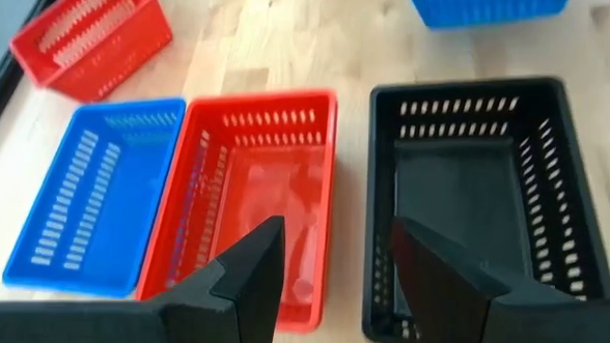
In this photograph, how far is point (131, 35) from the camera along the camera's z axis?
1.148 ft

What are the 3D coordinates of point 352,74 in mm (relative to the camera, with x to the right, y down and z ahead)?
(43, -89, 308)

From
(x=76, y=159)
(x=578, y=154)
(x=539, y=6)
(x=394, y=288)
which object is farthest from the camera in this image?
(x=76, y=159)

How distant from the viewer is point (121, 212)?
304mm

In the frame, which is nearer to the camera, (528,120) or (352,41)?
(528,120)

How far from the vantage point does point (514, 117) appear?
22.2 centimetres

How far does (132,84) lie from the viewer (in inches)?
14.86

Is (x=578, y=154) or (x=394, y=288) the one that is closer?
(x=578, y=154)

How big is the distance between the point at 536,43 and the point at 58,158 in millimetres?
408

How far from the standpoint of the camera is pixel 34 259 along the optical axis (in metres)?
0.258

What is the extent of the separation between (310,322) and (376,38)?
0.854ft

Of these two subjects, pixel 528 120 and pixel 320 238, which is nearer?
pixel 320 238

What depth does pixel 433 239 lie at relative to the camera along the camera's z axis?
0.083 meters

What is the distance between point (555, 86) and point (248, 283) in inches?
8.44

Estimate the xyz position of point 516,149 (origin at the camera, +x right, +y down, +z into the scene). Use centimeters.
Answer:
(14.7, -1.5, 23.1)

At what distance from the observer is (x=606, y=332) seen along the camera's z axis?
0.037 meters

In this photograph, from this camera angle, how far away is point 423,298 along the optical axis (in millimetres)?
82

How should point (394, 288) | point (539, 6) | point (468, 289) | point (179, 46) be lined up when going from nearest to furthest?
1. point (468, 289)
2. point (394, 288)
3. point (539, 6)
4. point (179, 46)

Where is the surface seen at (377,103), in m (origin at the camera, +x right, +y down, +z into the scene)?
(0.047, -0.044, 0.218)

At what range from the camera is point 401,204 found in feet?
0.793

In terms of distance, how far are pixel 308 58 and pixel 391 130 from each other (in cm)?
13.0

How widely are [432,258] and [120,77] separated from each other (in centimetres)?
39.9

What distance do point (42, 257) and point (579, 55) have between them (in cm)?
45.3
